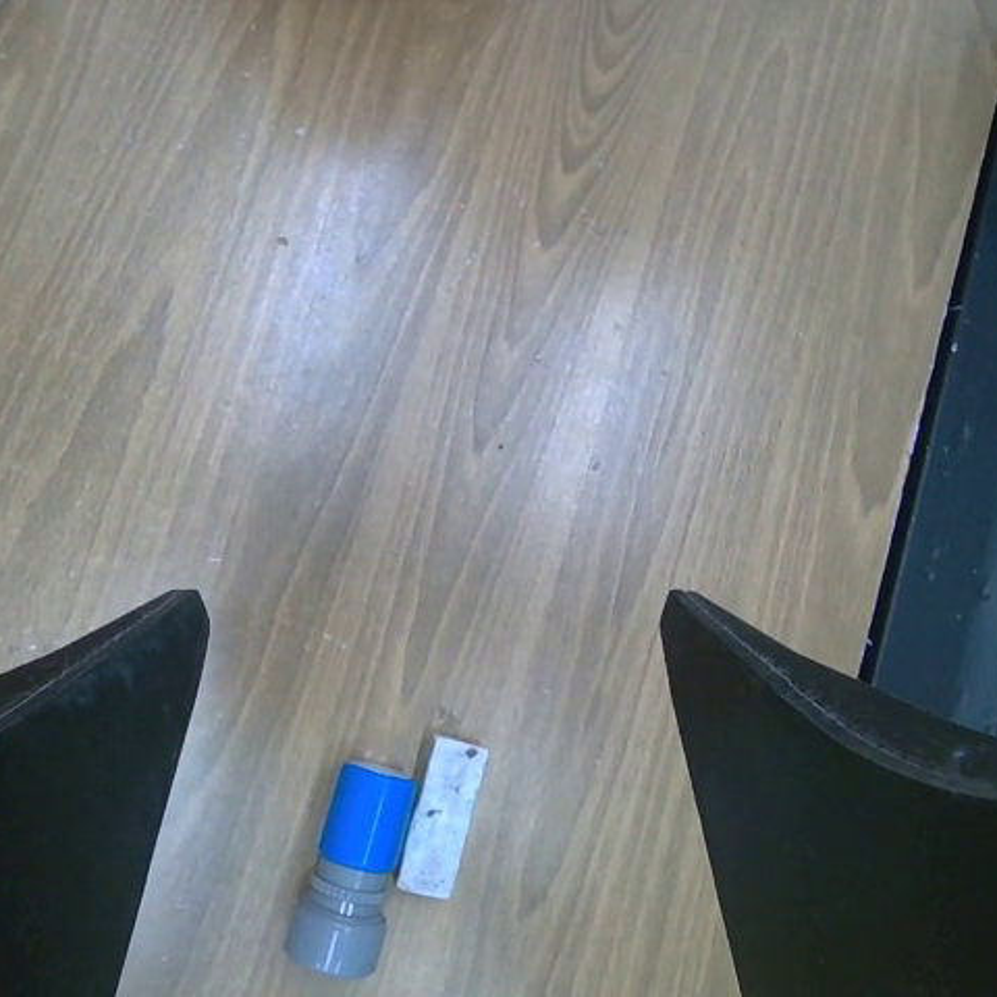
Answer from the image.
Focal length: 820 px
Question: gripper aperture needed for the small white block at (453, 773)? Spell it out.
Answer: Two centimetres

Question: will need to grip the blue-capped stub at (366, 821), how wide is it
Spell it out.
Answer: Three centimetres

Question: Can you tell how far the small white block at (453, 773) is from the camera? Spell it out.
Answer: Twenty-nine centimetres

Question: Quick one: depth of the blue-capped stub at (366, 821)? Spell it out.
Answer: Twenty-seven centimetres

